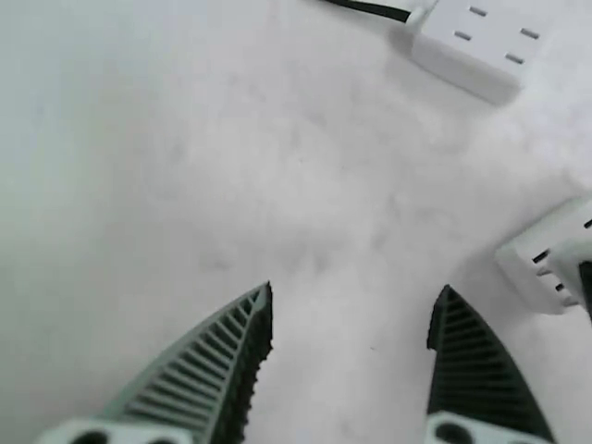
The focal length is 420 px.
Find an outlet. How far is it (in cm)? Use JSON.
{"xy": [482, 45], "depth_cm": 15.4}
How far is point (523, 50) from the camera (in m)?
0.152
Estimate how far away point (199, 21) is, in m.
0.178
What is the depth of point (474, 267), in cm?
15.6
